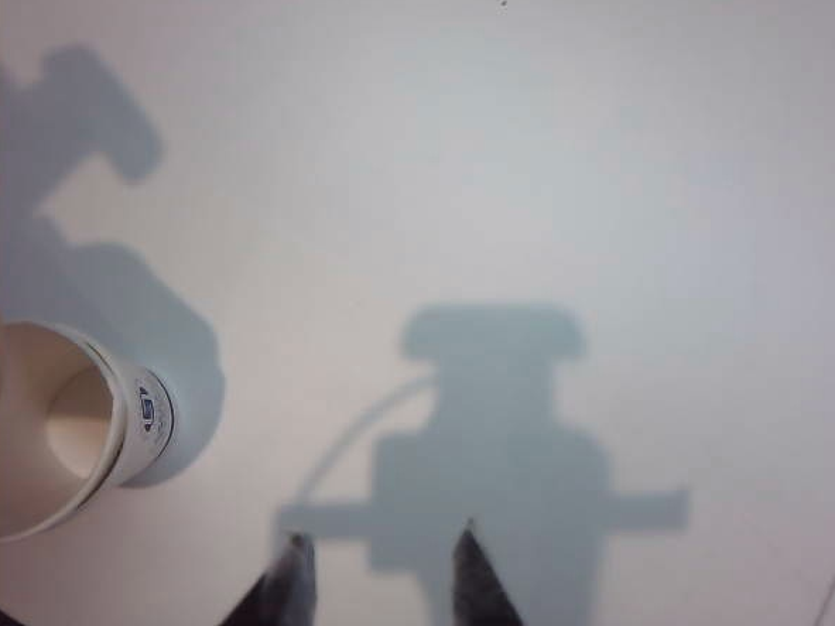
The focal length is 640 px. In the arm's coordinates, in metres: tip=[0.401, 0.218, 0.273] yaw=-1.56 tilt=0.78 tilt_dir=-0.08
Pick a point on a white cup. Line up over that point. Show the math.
White cup: pixel (79, 417)
Spot straight below the gripper: (392, 462)
Gap right in the picture ≈ -0.146 m
Gap up in the picture ≈ 0.020 m
Picture right, in the arm's axes = (cos(yaw), sin(yaw)) = (cos(-1.56), sin(-1.56)) = (0.011, -1.000)
Picture up, in the arm's axes = (-sin(yaw), cos(yaw)) = (1.000, 0.011)
Move = gap right × picture right + gap up × picture up = -0.146 × (0.011, -1.000) + 0.020 × (1.000, 0.011) = (0.018, 0.146) m
New position = tip + move = (0.401, 0.218) + (0.018, 0.146) = (0.419, 0.364) m
Length of the move = √(0.018² + 0.146²) = 0.147 m
Lined up already (within 0.02 m)? 0.147 ≥ 0.02, so no
